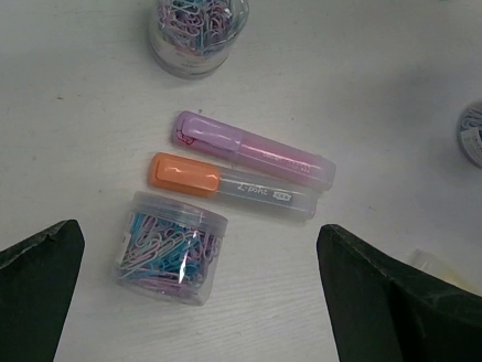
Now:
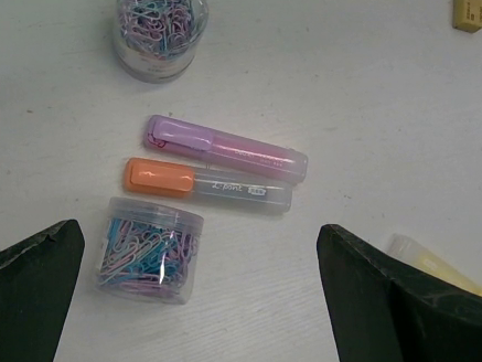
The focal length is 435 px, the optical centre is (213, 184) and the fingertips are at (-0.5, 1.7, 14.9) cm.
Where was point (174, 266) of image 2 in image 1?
[195, 266]
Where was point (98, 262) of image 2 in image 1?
[119, 256]
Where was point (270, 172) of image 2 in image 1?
[297, 178]
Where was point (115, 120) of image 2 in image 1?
[144, 113]
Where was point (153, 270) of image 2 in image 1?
[173, 268]
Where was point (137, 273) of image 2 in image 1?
[157, 270]
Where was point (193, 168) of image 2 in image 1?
[219, 167]
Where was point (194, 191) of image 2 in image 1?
[219, 191]
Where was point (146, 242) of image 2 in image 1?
[168, 239]
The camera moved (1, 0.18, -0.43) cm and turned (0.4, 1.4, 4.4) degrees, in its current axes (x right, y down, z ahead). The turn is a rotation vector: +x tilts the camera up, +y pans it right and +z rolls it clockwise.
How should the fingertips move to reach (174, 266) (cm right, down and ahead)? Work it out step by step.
Match in image 1: (195, 266)
Lens distortion: small
Corrected for the turn = (195, 266) rotated by (-0.4, -1.4, -4.4) degrees = (191, 271)
Disparity in x = 191 - 174 = 17 px
Pixels from centre = 191 - 213 = -22 px
Depth = (focal length · move right - pixels from centre · move ahead) / disparity = (435 · 1 - (-22) · (-0.43)) / 17 = (435 - 9.46) / 17 = 425.54 / 17 = 25.0 cm
Right of the camera = (x - centre x) · depth / focal length = (174 - 213) · 25.0 / 435 = -2.2 cm
Down from the camera = (y - centre y) · depth / focal length = (266 - 184) · 25.0 / 435 = 4.7 cm
Offset = (right, down, depth) - fingertips = (-2.2, 4.7, 25.0) - (-0.5, 1.7, 14.9) = (-1.7, 3.0, 10.1) cm
Would the fingertips close on that exact spot? no
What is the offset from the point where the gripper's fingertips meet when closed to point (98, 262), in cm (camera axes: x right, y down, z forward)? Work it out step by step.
Match in image 1: (119, 256)
Lens distortion: small
Corrected for the turn = (119, 256) rotated by (-0.4, -1.4, -4.4) degrees = (114, 267)
Disparity in x = 114 - 98 = 16 px
Pixels from centre = 114 - 213 = -99 px
Depth = (focal length · move right - pixels from centre · move ahead) / disparity = (435 · 1 - (-99) · (-0.43)) / 16 = (435 - 42.57) / 16 = 392.43 / 16 = 24.5 cm
Right of the camera = (x - centre x) · depth / focal length = (98 - 213) · 24.5 / 435 = -6.5 cm
Down from the camera = (y - centre y) · depth / focal length = (262 - 184) · 24.5 / 435 = 4.4 cm
Offset = (right, down, depth) - fingertips = (-6.5, 4.4, 24.5) - (-0.5, 1.7, 14.9) = (-6.0, 2.7, 9.6) cm
Would the fingertips close on that exact spot? no
